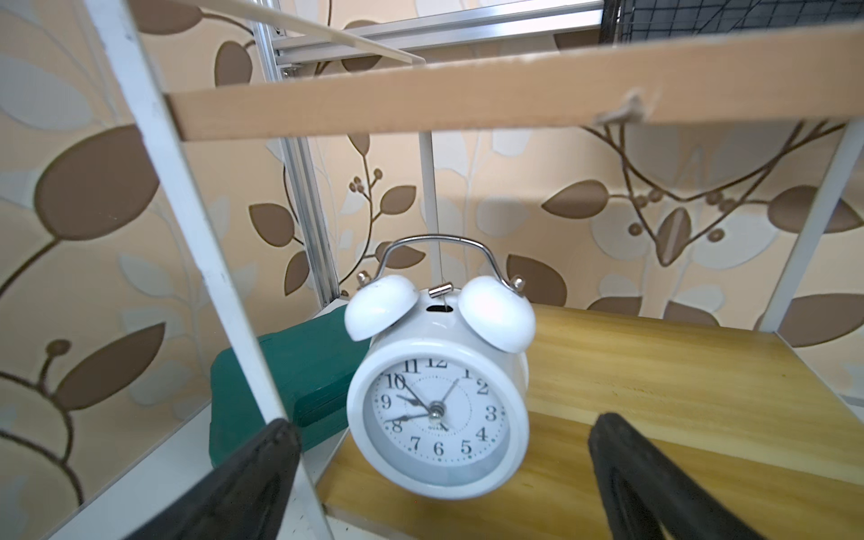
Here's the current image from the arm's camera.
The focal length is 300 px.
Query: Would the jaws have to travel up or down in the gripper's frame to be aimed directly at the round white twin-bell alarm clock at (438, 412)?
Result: Down
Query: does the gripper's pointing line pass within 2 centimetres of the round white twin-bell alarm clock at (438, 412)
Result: No
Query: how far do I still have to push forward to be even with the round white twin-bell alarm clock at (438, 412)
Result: 3.6 centimetres
